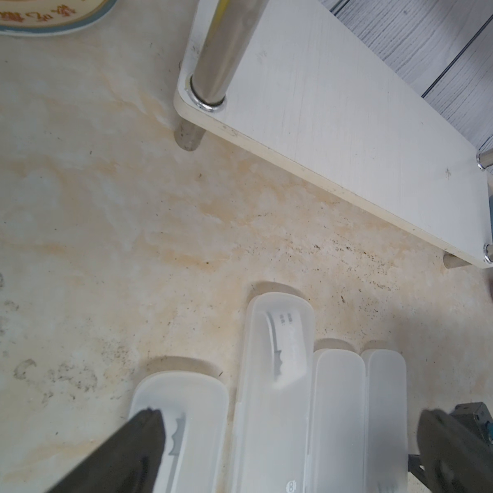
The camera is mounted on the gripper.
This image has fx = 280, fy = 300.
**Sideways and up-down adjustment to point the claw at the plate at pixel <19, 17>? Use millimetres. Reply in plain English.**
Adjust 186 mm left and 144 mm up.

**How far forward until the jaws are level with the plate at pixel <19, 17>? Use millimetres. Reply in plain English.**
The plate at pixel <19, 17>: 186 mm.

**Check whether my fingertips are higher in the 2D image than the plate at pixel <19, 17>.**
No.

